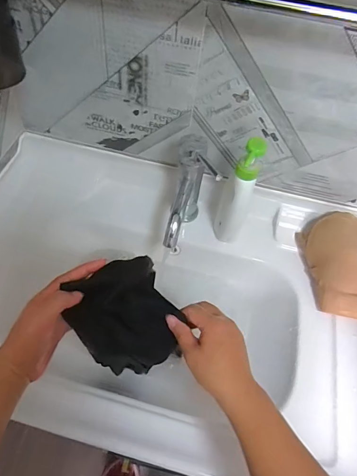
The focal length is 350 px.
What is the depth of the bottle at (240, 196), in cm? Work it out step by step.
Edges: (254, 137), (222, 242)
Real size ≈ 18.1 cm
Size in pixels = √((254 − 222)² + (242 − 137)²) = 110 px
Depth = focal length × real size ÷ size in pixels = 350 × 18.1 ÷ 110 = 57.6 cm
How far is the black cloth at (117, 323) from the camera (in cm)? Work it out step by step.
Edges: (98, 269), (156, 365)
Real size ≈ 13.8 cm
Size in pixels = √((156 − 98)² + (365 − 269)²) = 112 px
Depth = focal length × real size ÷ size in pixels = 350 × 13.8 ÷ 112 = 43.1 cm
